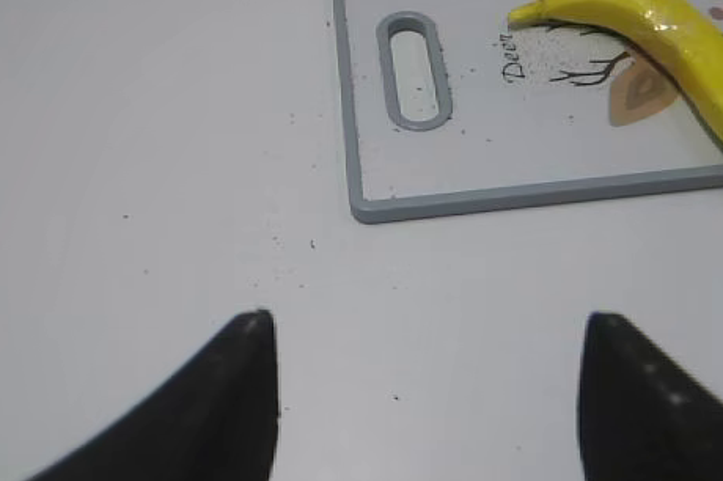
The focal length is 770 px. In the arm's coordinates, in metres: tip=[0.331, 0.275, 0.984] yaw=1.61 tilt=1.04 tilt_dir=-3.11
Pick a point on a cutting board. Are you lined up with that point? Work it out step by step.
Cutting board: pixel (552, 113)
Going straight down, the gripper lands: below the image
Gap right in the image ≈ 0.082 m
Gap up in the image ≈ 0.267 m
Image right, in the arm's axes = (cos(yaw), sin(yaw)) = (cos(1.61), sin(1.61)) = (-0.039, 0.999)
Image up, in the arm's axes = (-sin(yaw), cos(yaw)) = (-0.999, -0.039)
Move = gap right × image right + gap up × image up = 0.082 × (-0.039, 0.999) + 0.267 × (-0.999, -0.039) = (-0.270, 0.072) m
Target = tip + move = (0.331, 0.275) + (-0.270, 0.072) = (0.061, 0.347) m
Length of the move = √((-0.270)² + 0.072²) = 0.279 m
Lined up (within 0.02 m)? 0.279 ≥ 0.02, so no
